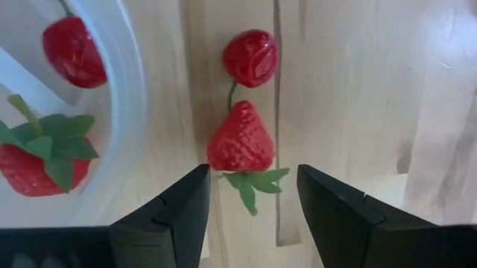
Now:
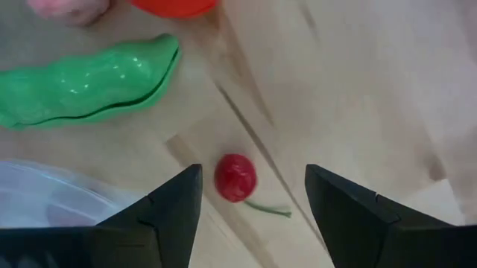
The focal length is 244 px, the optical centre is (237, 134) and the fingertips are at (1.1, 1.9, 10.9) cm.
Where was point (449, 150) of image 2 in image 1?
[422, 150]
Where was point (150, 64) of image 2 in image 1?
out of view
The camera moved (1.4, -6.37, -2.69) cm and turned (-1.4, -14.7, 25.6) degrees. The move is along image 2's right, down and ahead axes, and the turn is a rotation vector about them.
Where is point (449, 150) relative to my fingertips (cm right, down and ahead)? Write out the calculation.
Same point in image 1: (422, 150)
Lens distortion: small
Corrected for the turn = (422, 150) rotated by (1.4, 14.7, -25.6) degrees = (529, 26)
Shift in y = 26 − 150 = -124 px
Pixels from centre = 26 − 134 = -108 px
Depth = (focal length × move down − pixels from centre × move ahead) ÷ shift = (244 × (-6.37) − (-108) × (-2.69)) ÷ (-124) = (-1554.28 − 290.52) ÷ (-124) = -1844.8 ÷ (-124) = 14.9 cm
Right of the camera ≈ 13.2 cm
Down from the camera ≈ 1.0 cm
From the fingertips = (right, down, depth) − fingertips = (13.2, 1.0, 14.9) − (1.1, 1.9, 10.9) = (12.1, -0.9, 4.0) cm
Is that point where the fingertips would close? no
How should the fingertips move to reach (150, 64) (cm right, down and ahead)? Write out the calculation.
Same point in image 1: out of view, so can't triangulate
Estimated depth ≈ 10.8 cm
Right of the camera = (x − centre x) × depth ÷ focal length = (150 − 237) × 10.8 ÷ 244 = -3.9 cm
Down from the camera = (y − centre y) × depth ÷ focal length = (64 − 134) × 10.8 ÷ 244 = -3.1 cm
From the fingertips = (right, down, depth) − fingertips = (-3.9, -3.1, 10.8) − (1.1, 1.9, 10.9) = (-5.0, -5.0, -0.1) cm
Is that point where the fingertips would close? no
